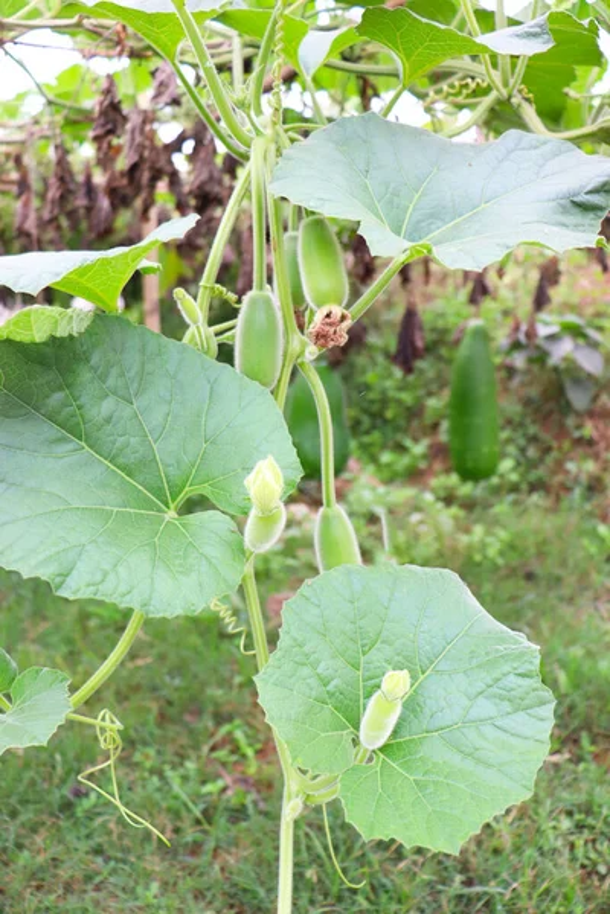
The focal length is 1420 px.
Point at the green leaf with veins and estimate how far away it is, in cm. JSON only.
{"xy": [443, 707], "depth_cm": 95.6}
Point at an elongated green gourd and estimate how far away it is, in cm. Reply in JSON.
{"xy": [475, 407], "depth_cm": 232.7}
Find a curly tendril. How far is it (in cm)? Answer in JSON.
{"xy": [113, 751], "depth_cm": 121.8}
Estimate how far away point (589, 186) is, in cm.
97.6
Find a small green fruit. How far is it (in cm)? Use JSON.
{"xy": [260, 338], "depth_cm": 100.0}
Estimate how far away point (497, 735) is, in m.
0.945
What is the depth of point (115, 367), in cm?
97.9
